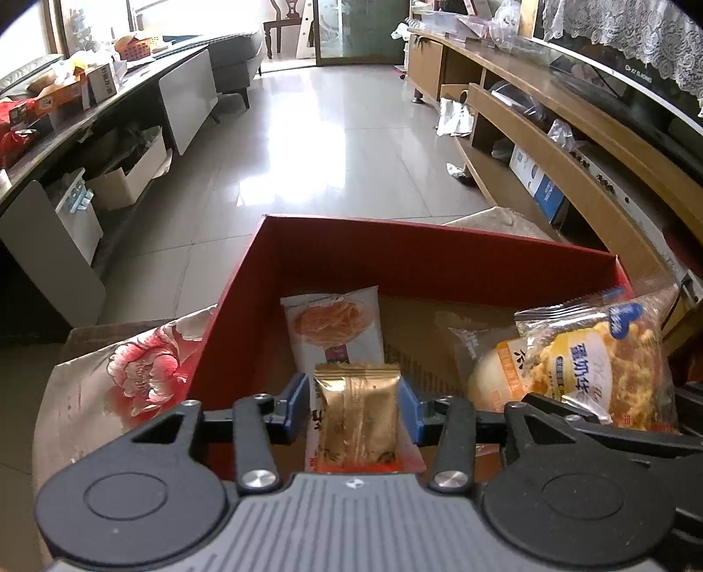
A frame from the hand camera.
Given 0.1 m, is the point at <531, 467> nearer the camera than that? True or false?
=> true
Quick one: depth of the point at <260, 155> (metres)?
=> 0.993
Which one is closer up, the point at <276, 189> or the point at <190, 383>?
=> point at <190, 383>
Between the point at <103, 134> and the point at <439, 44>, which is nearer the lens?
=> point at <103, 134>
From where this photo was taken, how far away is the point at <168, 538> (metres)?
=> 0.037
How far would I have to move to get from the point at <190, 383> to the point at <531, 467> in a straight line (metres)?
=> 0.149
